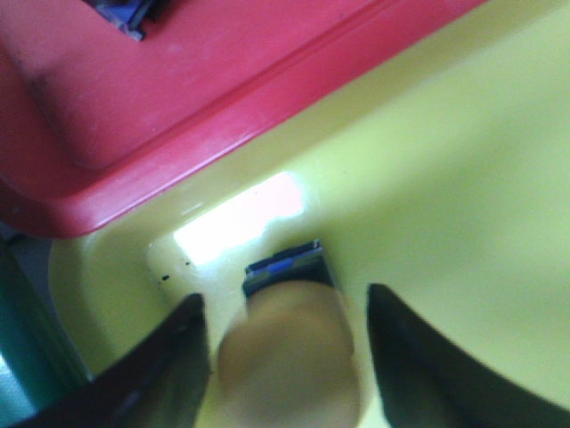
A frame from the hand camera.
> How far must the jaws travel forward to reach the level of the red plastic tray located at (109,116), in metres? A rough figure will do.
0.08
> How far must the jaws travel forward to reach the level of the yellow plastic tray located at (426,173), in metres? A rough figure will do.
0.06
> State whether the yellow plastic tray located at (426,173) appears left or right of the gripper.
right
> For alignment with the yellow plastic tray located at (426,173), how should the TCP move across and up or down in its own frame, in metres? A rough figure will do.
right by 0.05 and up by 0.02
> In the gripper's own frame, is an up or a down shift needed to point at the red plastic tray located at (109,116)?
up
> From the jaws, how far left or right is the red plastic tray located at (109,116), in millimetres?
left by 75
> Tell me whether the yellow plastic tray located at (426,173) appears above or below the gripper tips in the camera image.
above
